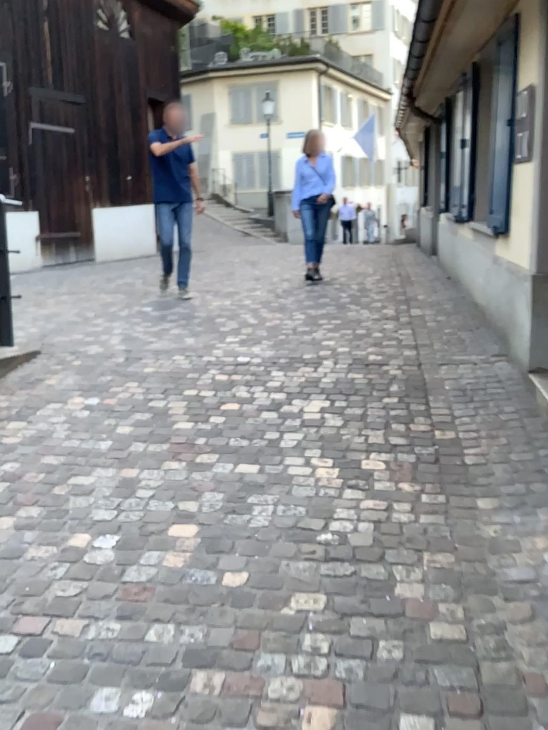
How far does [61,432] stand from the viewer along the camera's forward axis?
4000 mm

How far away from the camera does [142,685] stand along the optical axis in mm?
2133

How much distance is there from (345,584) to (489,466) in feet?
3.46

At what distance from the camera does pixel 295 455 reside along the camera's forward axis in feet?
11.9

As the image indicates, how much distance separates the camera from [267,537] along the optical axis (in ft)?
9.46

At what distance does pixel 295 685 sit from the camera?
212 cm

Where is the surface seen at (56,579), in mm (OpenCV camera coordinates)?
(-680, 673, 2644)

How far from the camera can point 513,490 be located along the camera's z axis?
3.13 m

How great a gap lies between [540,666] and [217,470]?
1.63 metres

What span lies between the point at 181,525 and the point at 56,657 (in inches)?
31.8

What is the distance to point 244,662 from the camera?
2.22 metres

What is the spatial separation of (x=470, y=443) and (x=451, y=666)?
61.7 inches

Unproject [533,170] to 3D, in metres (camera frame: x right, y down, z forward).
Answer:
(1.29, -0.97, 4.15)

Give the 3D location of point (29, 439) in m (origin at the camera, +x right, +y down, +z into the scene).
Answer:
(-1.14, 0.35, 3.91)

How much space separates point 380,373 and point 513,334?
77 centimetres

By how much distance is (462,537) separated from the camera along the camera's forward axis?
9.26 feet

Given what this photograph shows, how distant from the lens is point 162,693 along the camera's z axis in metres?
2.10
